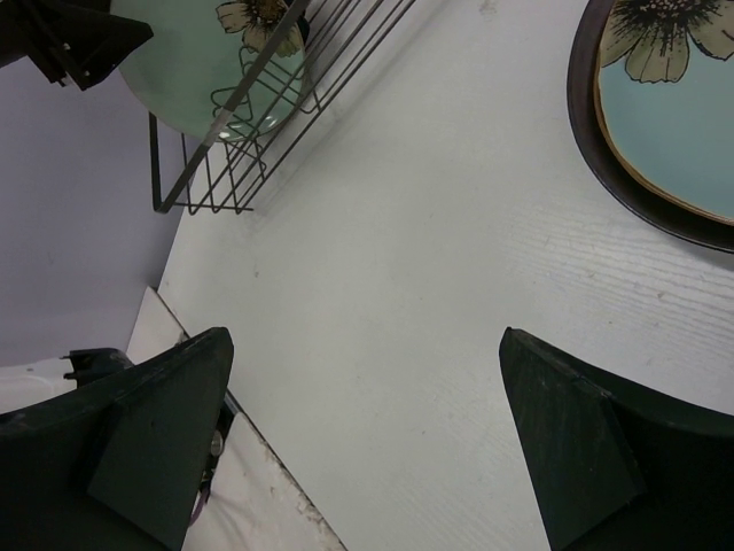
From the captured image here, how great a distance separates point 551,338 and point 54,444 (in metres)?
0.257

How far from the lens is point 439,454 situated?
309 millimetres

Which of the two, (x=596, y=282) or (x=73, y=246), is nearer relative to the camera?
(x=596, y=282)

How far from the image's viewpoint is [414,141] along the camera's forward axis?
38.1 centimetres

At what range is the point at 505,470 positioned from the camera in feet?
0.898

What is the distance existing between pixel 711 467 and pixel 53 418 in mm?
96

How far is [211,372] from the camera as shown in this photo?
5.12 inches

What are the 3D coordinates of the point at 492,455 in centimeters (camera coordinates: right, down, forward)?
(8.1, 11.3, 28.1)

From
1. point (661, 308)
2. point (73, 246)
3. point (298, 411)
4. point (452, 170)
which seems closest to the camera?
point (661, 308)

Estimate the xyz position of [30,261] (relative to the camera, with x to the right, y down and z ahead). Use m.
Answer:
(-0.495, -0.019, 0.665)

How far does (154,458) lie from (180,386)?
0.060 feet

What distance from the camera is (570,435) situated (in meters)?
0.096

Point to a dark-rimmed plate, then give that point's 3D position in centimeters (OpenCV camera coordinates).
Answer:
(596,149), at (12.4, -6.6, 23.8)

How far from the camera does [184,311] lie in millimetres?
657

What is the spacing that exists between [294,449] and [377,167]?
272 millimetres

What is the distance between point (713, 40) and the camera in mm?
220

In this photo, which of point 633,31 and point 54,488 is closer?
point 54,488

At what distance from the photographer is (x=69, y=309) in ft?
2.368

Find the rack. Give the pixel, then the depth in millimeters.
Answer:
[298, 92], 498 millimeters
